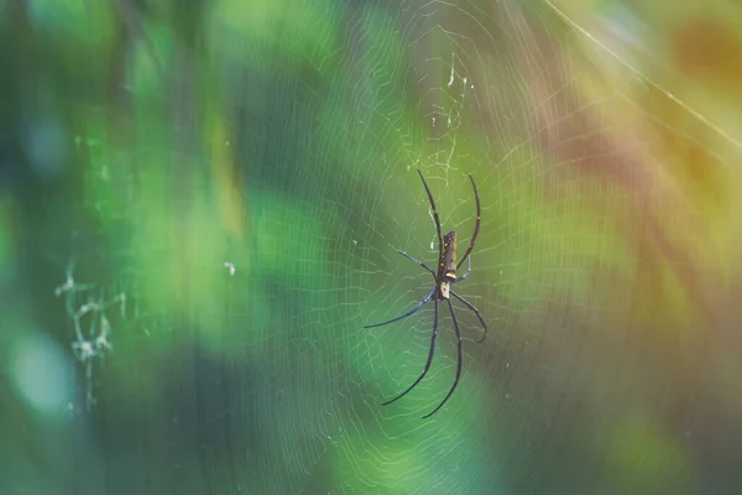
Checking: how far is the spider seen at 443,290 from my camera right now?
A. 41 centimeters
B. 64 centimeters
B
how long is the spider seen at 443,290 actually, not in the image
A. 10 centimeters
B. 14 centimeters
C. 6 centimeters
B
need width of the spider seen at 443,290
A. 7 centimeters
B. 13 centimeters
A
